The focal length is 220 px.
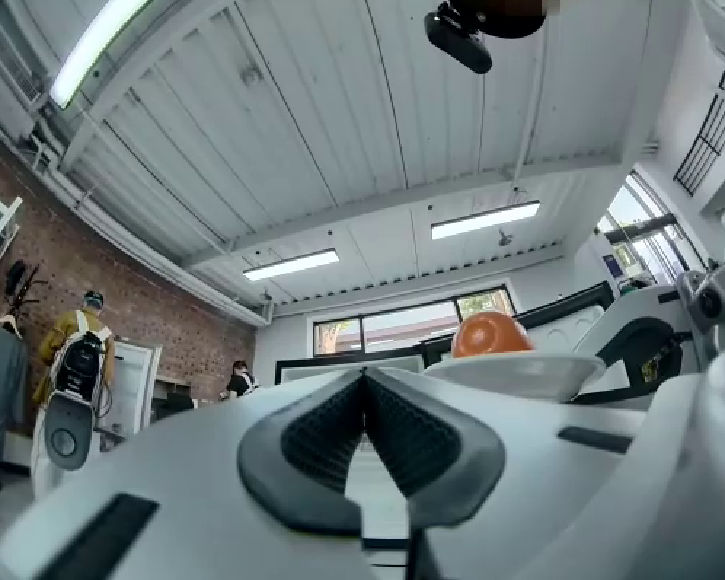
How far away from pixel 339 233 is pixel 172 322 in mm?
2458

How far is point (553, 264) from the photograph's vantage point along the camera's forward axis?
310.6cm

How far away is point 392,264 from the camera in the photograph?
3.14 metres

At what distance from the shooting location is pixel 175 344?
2311 millimetres

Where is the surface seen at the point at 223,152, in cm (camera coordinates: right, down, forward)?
(-115.1, -110.6, 141.2)

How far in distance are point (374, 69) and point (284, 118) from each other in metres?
0.73

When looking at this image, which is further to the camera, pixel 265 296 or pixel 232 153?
pixel 265 296

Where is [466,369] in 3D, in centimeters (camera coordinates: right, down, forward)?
(5.2, 4.1, 10.3)

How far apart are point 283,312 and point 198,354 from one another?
5.277ft

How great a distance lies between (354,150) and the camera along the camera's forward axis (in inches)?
61.86

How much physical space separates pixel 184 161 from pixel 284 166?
92.5 centimetres

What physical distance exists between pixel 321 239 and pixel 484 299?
281.3cm

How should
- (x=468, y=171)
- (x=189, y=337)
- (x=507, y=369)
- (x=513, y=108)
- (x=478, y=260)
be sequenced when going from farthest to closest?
1. (x=478, y=260)
2. (x=189, y=337)
3. (x=468, y=171)
4. (x=513, y=108)
5. (x=507, y=369)

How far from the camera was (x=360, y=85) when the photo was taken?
1.12 meters

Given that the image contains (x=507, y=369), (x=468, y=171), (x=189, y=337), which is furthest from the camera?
(x=189, y=337)

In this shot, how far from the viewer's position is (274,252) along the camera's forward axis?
8.695 feet

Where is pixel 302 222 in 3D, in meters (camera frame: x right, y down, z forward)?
(-0.623, -0.690, 2.138)

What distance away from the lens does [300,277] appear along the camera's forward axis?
127.04 inches

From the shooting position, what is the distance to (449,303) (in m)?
3.60

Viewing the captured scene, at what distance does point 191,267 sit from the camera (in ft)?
7.90

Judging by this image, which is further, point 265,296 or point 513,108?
point 265,296

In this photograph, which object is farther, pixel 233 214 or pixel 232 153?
pixel 233 214

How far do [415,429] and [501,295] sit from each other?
159.77 inches
